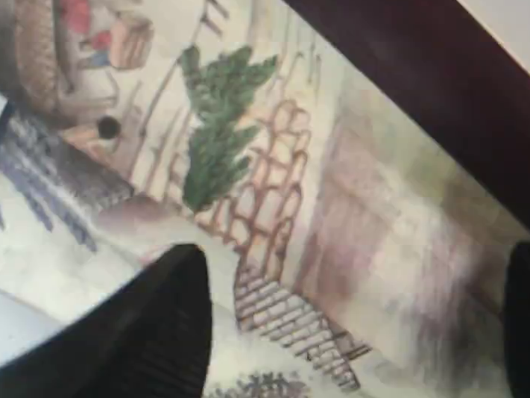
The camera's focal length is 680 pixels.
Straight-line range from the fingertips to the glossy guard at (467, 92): 42 millimeters.
